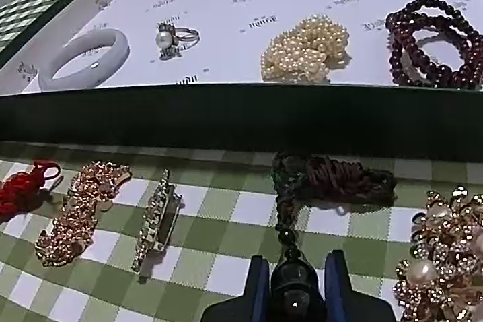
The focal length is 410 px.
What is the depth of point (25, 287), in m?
0.135
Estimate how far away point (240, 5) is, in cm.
26.7
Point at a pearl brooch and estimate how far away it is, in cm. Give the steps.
Location: (312, 49)
Endpoints: (266, 48), (346, 48)
Span in the image = 346 - 266 = 80 px
Real span ≈ 4.1 cm
Distance = focal length × real span / span in the image = 410 × 4.1 / 80 = 21.0 cm
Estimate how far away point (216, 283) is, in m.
0.129
